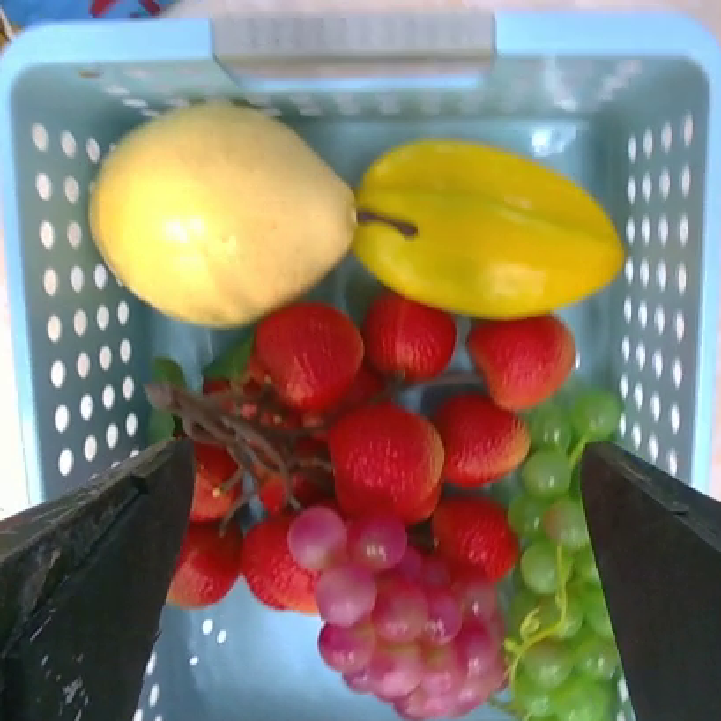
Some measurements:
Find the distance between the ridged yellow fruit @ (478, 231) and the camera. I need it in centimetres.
23.0cm
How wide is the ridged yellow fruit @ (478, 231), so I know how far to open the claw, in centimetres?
5.7cm
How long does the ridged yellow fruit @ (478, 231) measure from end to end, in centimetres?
9.5cm
